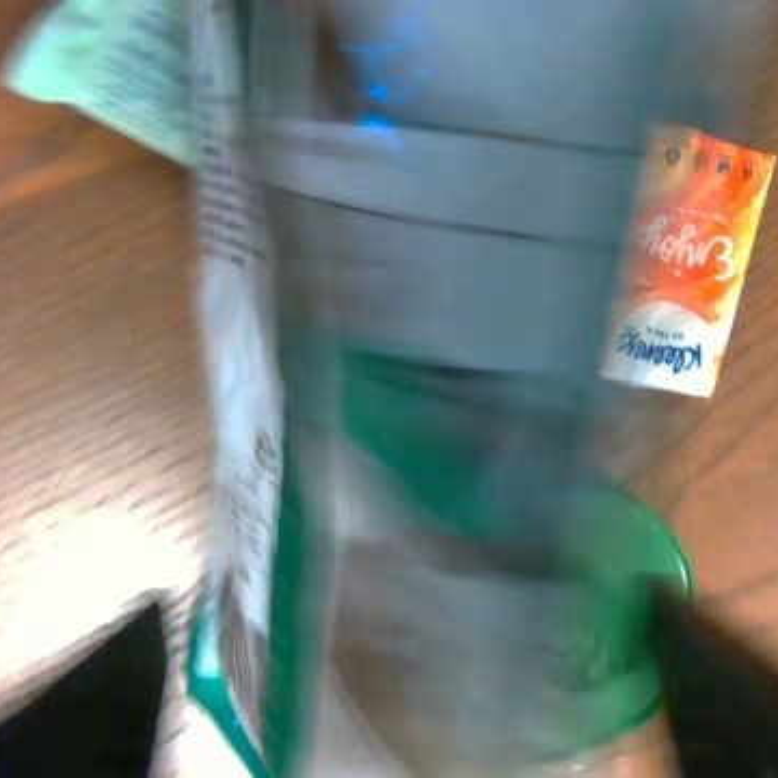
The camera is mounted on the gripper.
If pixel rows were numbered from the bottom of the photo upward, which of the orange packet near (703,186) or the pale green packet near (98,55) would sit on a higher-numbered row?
The pale green packet.
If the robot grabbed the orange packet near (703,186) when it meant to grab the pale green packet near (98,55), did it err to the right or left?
Right.
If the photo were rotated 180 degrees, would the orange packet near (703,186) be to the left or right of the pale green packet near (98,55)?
Left.
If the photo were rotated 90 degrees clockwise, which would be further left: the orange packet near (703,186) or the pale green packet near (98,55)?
The orange packet.
